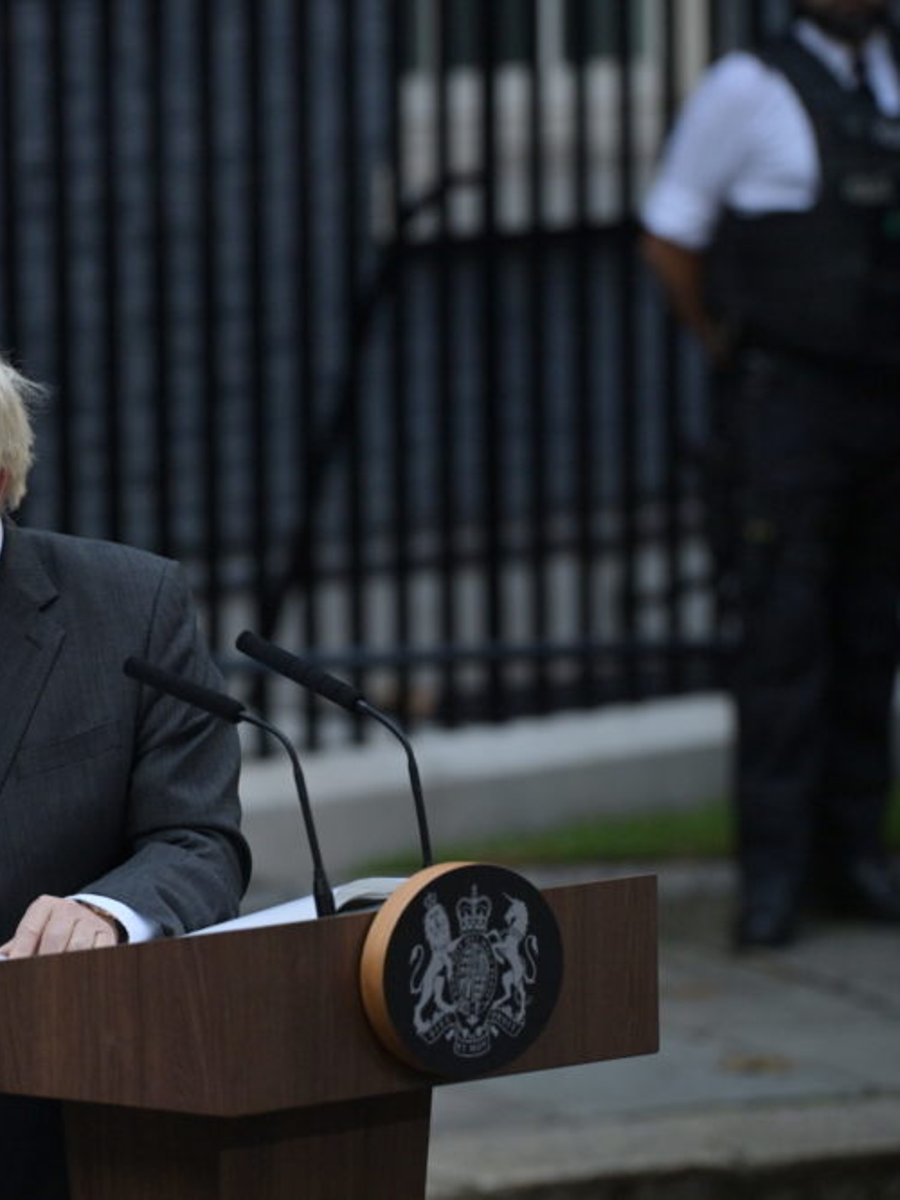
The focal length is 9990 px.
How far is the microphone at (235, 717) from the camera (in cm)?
892.7
